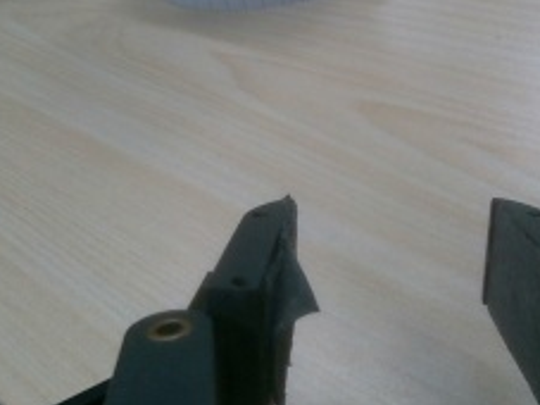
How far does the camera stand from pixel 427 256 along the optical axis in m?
0.148

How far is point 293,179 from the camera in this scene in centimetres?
18.3

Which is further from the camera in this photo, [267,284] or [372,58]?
[372,58]

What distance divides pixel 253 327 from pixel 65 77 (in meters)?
0.231

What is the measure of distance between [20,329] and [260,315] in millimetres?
123

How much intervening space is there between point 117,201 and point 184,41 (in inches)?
4.17

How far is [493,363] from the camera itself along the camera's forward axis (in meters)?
0.122

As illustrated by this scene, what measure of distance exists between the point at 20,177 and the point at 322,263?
0.436 ft

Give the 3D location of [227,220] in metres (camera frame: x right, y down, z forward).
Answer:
(-0.013, 0.006, 0.177)

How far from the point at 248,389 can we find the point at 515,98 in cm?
16.0

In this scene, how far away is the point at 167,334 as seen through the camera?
0.224 ft

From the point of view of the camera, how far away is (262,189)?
18.3 centimetres

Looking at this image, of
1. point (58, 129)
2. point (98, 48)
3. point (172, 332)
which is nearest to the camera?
point (172, 332)

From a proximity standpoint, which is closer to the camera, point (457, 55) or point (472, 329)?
point (472, 329)

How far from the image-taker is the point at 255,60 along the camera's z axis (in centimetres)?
24.0

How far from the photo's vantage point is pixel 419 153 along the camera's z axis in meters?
0.177

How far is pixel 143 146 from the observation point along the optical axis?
0.705 feet

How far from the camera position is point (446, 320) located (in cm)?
13.3

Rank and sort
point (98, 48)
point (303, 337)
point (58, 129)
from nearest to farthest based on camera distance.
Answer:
1. point (303, 337)
2. point (58, 129)
3. point (98, 48)

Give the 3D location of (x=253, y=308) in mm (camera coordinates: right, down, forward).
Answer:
(-2, 14, 72)

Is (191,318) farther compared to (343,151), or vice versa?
(343,151)

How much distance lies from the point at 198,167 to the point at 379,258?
0.081m

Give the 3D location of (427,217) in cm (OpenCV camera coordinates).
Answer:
(5.0, 0.5, 15.8)
